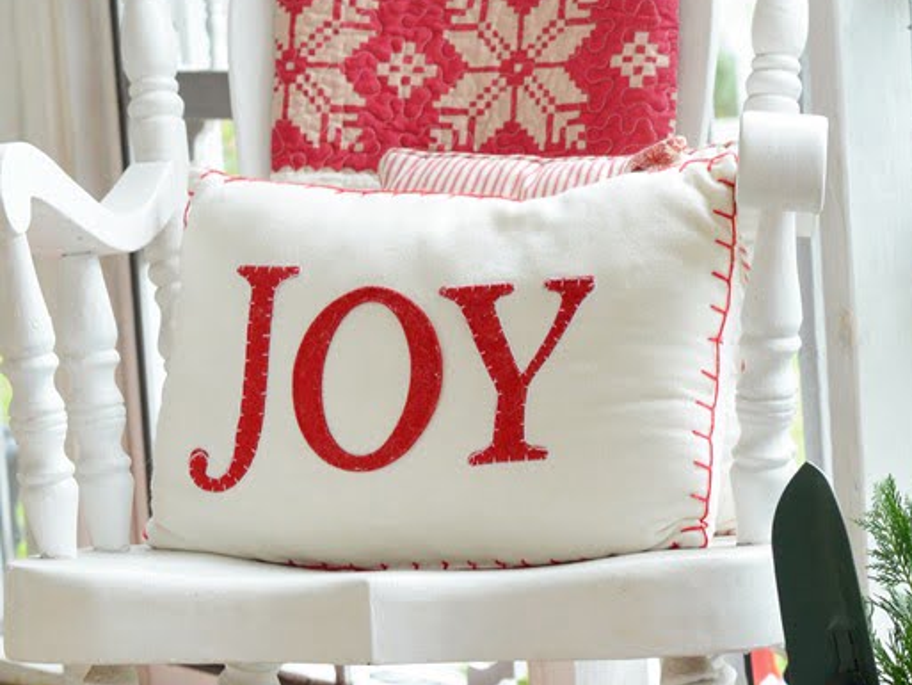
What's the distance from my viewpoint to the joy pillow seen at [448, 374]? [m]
2.28m
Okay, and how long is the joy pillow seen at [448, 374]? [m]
0.42m
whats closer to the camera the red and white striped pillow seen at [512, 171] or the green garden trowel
the green garden trowel
